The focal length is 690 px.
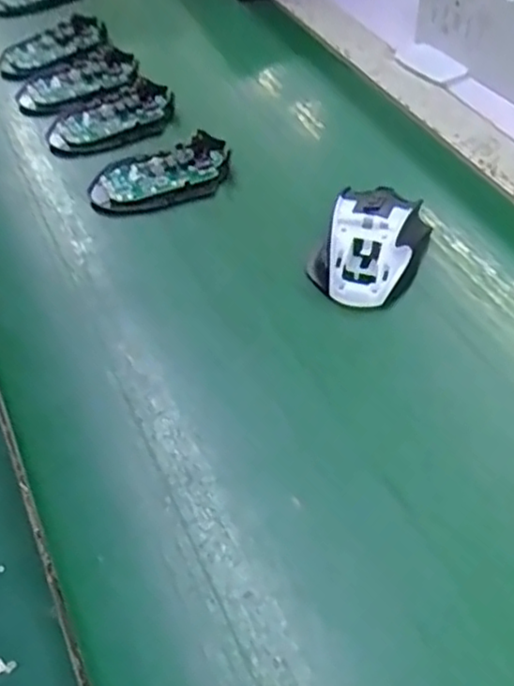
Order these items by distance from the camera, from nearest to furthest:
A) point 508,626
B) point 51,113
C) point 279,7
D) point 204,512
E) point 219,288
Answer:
point 508,626 < point 204,512 < point 219,288 < point 51,113 < point 279,7

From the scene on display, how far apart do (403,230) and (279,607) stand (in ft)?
0.87

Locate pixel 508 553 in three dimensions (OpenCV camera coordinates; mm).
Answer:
(129, 108, 338)

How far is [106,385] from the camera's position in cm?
44.3

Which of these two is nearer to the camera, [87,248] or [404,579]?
[404,579]

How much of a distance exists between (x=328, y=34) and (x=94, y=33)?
247 mm

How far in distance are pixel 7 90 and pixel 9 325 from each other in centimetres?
33.7

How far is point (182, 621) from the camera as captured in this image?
33.2 centimetres

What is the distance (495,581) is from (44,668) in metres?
0.22

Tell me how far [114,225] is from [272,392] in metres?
0.22

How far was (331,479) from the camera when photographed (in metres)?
0.37

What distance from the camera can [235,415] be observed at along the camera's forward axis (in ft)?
1.34

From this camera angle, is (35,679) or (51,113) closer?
(35,679)

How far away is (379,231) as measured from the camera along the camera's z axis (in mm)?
471

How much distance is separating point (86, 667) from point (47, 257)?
314mm

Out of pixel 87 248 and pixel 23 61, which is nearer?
pixel 87 248

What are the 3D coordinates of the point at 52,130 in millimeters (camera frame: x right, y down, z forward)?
(-181, -187, 638)

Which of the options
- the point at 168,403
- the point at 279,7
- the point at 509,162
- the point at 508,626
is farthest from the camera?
the point at 279,7

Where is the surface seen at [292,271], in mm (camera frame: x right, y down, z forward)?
(26, -50, 495)

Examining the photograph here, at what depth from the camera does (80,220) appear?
55.6 cm

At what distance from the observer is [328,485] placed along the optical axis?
0.37 meters

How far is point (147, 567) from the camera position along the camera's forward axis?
35.8 cm

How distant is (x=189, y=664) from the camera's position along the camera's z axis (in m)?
0.32
